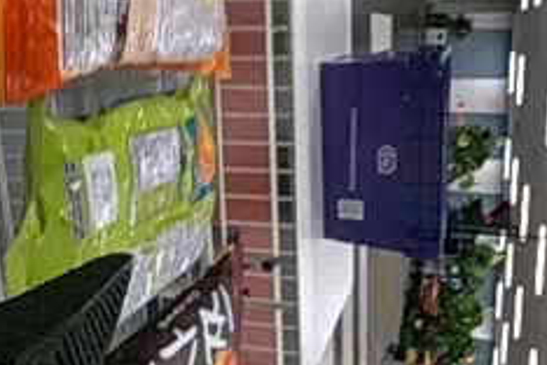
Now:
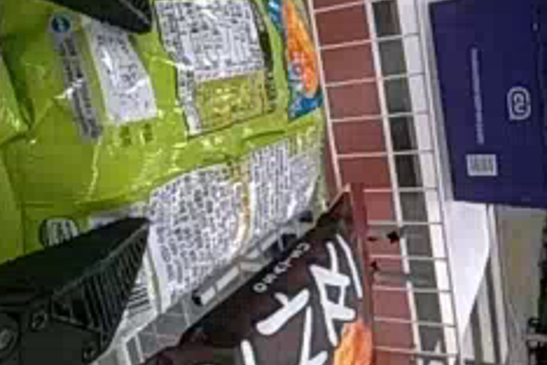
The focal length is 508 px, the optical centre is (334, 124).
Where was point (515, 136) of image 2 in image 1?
[380, 188]
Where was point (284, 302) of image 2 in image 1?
[178, 335]
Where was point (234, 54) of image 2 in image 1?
[163, 168]
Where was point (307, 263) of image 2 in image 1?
[196, 306]
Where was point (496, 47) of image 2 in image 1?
[373, 110]
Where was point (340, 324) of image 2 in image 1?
[215, 351]
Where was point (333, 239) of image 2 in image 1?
[216, 288]
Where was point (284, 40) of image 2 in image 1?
[195, 150]
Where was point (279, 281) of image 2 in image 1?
[176, 320]
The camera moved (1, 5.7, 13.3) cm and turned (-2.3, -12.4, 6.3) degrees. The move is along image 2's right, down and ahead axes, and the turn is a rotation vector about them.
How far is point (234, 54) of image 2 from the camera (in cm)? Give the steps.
Match in image 1: (163, 168)
Lens distortion: small
With the camera's turn undone = (163, 168) rotated by (2.3, 12.4, -6.3) degrees = (283, 158)
Disparity in y = 158 - 54 = 104 px
Pixels from centre = 158 - 124 = 34 px
Depth = (focal length * move down - pixels from centre * move ahead) / disparity = (508 * 5.7 - 34 * 13.3) / 104 = (2895.6 - 452.2) / 104 = 2443.4 / 104 = 23.5 cm
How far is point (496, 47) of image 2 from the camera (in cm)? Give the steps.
Match in image 1: (373, 110)
Lens distortion: small
With the camera's turn undone = (373, 110) rotated by (2.3, 12.4, -6.3) degrees = (484, 78)
Disparity in y = 78 - 47 = 31 px
Pixels from centre = 78 - 124 = -46 px
Depth = (focal length * move down - pixels from centre * move ahead) / disparity = (508 * 5.7 - (-46) * 13.3) / 31 = (2895.6 - (-611.8)) / 31 = 3507.4 / 31 = 113.1 cm
